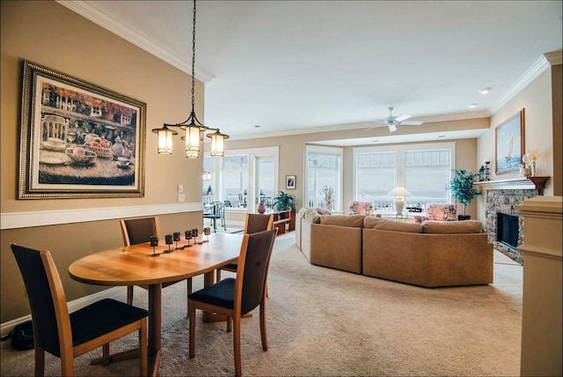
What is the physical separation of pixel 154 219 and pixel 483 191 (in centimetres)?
697

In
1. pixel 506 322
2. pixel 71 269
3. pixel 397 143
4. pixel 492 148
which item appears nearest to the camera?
pixel 71 269

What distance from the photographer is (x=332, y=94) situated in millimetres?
4953

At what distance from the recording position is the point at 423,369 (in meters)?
1.84

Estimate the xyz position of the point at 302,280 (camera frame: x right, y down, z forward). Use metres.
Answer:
(0.27, 1.20, 3.57)

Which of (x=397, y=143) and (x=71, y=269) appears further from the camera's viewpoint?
(x=397, y=143)

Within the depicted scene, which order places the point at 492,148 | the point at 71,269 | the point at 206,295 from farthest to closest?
1. the point at 492,148
2. the point at 206,295
3. the point at 71,269

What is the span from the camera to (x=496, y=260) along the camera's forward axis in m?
4.62

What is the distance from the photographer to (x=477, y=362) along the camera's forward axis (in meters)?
1.92

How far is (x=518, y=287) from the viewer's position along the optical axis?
3.32 metres

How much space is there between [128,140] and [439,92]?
490cm

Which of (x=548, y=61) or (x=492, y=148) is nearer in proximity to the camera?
(x=548, y=61)

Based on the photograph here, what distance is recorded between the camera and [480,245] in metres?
3.35

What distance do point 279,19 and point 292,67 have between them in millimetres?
1108

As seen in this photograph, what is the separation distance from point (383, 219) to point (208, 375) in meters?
2.81

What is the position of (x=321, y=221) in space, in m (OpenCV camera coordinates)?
(0.63, 0.52, 4.26)

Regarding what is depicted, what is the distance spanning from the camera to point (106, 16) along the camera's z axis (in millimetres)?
2664

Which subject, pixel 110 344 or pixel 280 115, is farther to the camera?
pixel 280 115

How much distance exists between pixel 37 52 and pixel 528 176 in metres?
5.78

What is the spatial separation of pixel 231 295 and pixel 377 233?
7.76 feet

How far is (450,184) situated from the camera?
22.6 feet

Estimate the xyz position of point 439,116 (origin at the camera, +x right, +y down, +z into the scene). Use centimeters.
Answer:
(361, -164, 624)

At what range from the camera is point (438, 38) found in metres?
3.10
